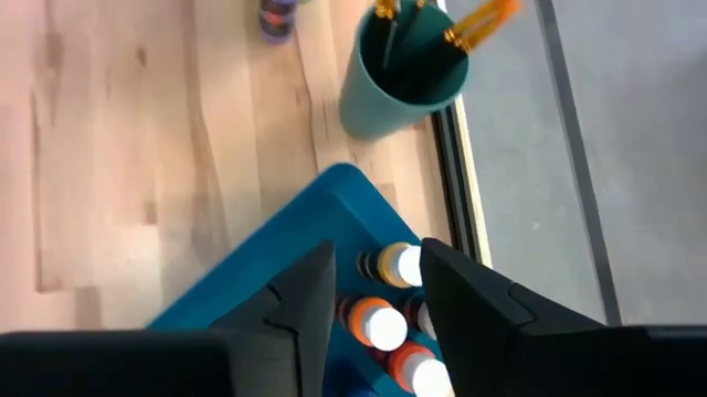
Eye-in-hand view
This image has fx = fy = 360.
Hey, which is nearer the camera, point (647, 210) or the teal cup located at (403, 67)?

the teal cup located at (403, 67)

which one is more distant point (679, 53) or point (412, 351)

point (679, 53)

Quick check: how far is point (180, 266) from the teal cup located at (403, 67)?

25.1 cm

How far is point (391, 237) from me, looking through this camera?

32.2 cm

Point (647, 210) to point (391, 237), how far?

175.5 cm

